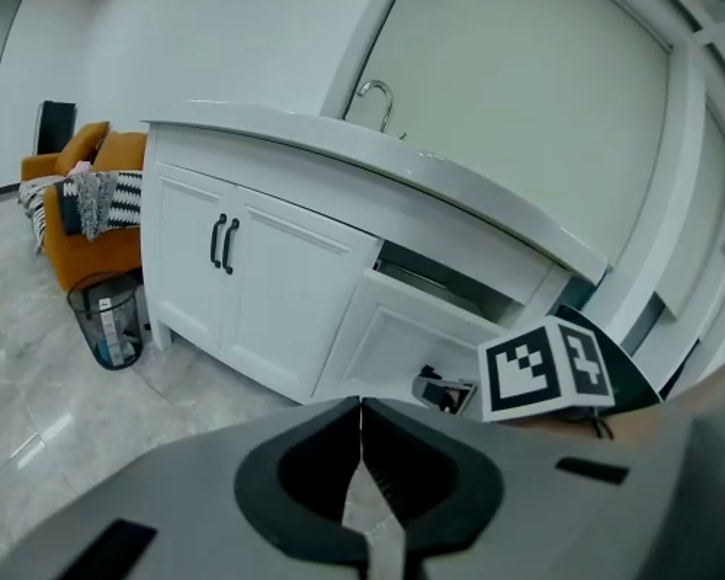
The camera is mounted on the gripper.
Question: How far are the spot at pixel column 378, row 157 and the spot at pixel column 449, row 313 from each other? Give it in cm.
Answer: 22.7 cm

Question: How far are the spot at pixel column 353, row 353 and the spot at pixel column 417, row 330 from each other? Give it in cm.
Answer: 10.1 cm

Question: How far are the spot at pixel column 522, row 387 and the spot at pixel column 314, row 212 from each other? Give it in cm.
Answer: 36.5 cm

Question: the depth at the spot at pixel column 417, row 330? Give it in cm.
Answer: 26.7 cm

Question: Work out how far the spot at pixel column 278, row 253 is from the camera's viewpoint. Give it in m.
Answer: 0.404 m

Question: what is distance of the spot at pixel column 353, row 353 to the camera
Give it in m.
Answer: 0.310 m

